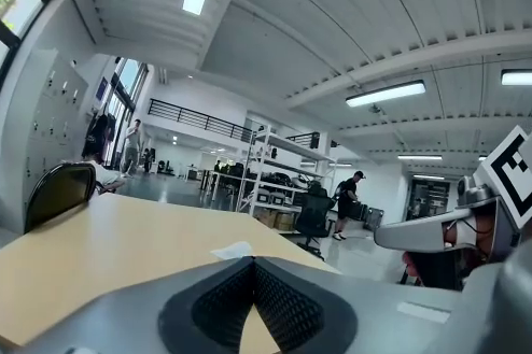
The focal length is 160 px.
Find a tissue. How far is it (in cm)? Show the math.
Position in the image: (234, 250)
Edges: (214, 255), (250, 247)
Size in the image = √((250 − 214)² + (255 − 247)²) = 37 px
Physical size ≈ 8.8 cm
Distance from the camera = focal length × physical size / size in the image = 160 × 8.8 / 37 = 38.1 cm
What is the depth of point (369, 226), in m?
5.186
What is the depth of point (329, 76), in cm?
213.1
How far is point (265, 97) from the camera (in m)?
2.967
